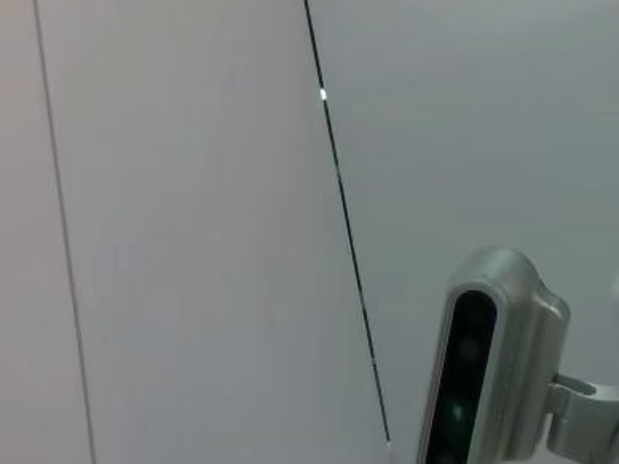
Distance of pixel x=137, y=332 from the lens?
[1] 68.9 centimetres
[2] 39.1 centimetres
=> 1
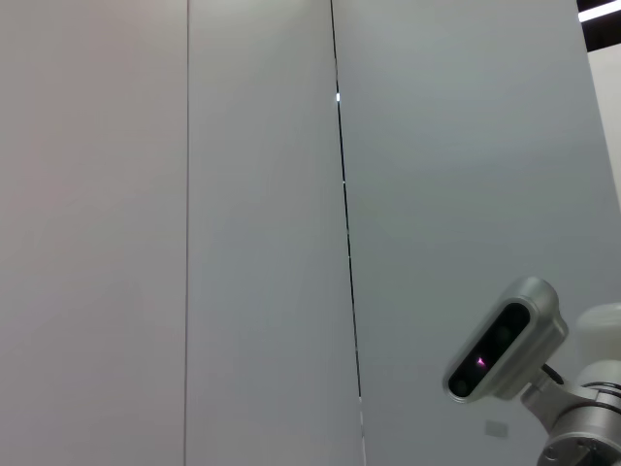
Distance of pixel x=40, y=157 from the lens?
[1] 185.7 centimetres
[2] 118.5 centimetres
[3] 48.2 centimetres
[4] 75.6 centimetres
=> 3
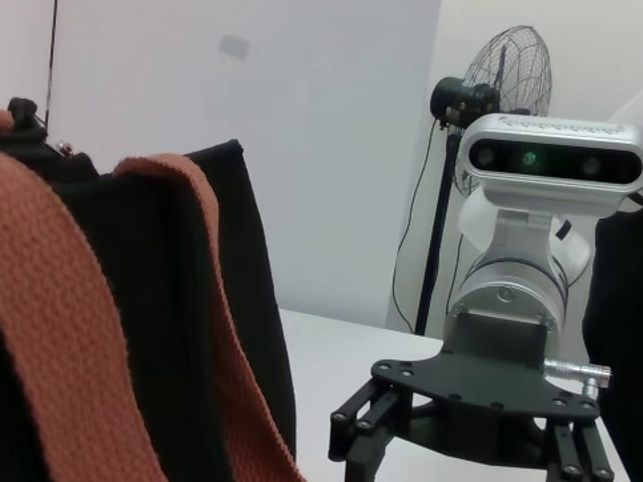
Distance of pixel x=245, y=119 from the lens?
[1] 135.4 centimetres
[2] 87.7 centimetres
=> 2
